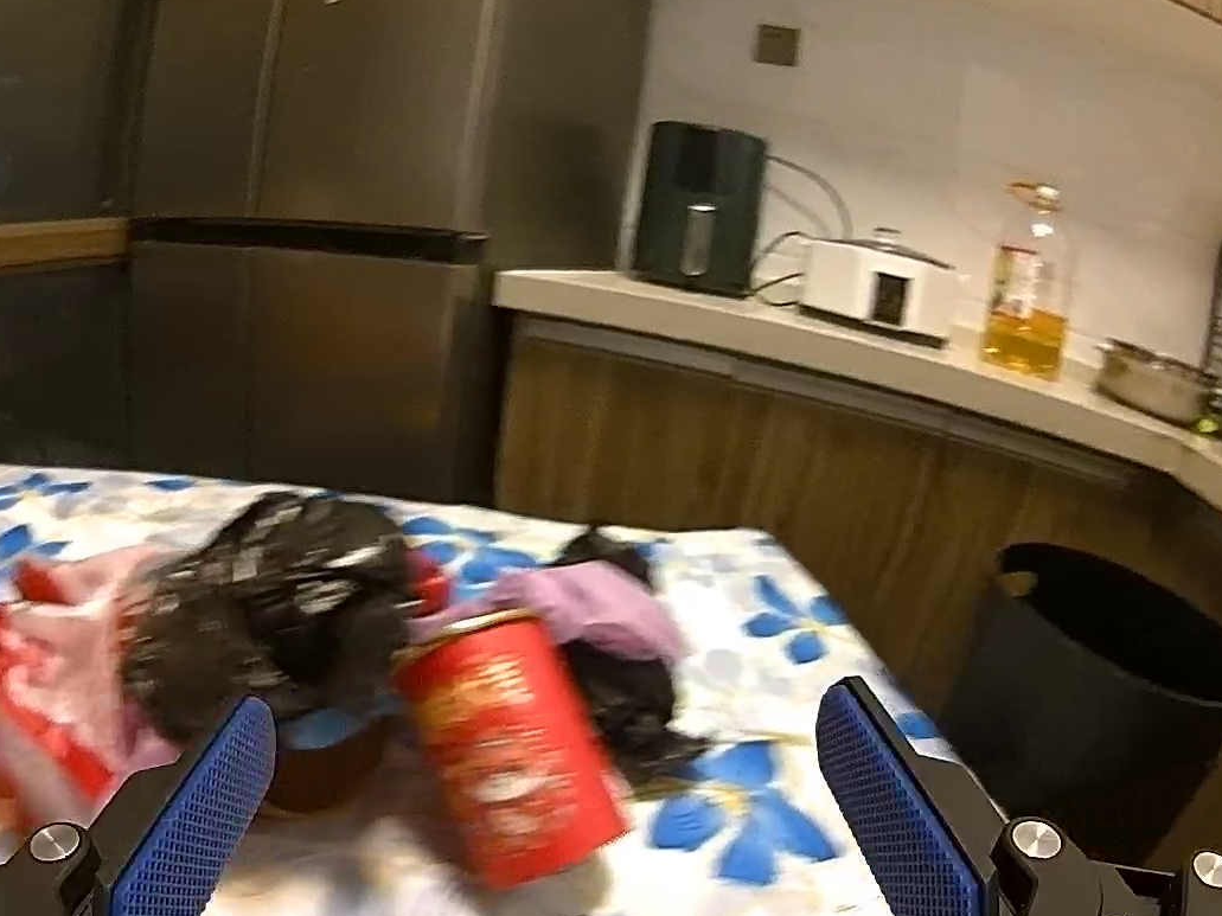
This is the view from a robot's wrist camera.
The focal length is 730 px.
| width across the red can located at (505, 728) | 5.1 centimetres. |
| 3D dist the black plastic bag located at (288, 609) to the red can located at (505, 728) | 7.5 centimetres. |
